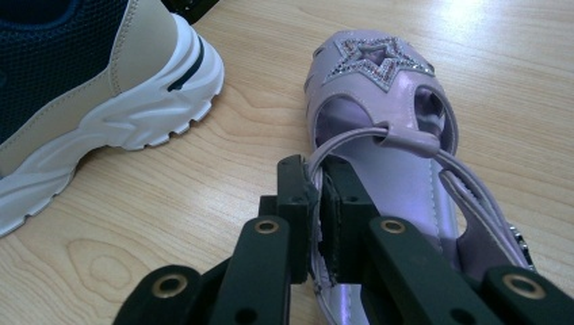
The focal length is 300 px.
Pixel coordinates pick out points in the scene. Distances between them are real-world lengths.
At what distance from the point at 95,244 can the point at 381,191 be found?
146 millimetres

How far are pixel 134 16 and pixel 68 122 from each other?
0.064 meters

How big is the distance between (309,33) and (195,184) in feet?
0.473

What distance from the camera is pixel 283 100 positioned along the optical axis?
7.53 inches

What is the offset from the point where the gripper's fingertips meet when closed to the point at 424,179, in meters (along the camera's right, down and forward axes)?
(0.049, 0.001, 0.010)

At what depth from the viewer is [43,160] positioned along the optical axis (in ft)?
0.513

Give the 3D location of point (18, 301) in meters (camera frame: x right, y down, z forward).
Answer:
(-0.129, 0.067, 0.142)

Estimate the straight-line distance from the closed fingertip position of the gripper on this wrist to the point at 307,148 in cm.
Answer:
5.9

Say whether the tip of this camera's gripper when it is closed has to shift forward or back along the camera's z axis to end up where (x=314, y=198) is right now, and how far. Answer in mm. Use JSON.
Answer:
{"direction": "back", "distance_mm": 26}

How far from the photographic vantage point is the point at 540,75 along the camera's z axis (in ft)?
0.586

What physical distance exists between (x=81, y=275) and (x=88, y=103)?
86 mm

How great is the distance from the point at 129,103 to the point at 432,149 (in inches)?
5.88

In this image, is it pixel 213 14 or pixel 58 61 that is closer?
pixel 58 61

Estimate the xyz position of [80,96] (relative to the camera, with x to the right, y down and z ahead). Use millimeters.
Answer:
(-101, -32, 144)

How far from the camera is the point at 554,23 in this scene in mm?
201

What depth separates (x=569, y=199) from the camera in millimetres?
138

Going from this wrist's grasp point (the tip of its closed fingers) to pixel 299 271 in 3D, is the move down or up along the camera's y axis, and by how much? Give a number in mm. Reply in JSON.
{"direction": "down", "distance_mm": 23}

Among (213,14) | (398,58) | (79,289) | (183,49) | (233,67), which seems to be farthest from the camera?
(213,14)

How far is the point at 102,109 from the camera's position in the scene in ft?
0.504

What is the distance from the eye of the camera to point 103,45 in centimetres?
13.4

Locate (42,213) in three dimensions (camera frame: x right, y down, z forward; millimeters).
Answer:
(-139, 29, 166)

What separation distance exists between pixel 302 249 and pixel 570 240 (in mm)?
131

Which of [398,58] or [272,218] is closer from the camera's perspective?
[272,218]

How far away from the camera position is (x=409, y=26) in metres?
0.217

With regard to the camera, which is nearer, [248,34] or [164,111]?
[164,111]

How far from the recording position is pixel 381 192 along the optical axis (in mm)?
122

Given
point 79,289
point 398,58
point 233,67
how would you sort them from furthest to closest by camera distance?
point 233,67 > point 79,289 > point 398,58
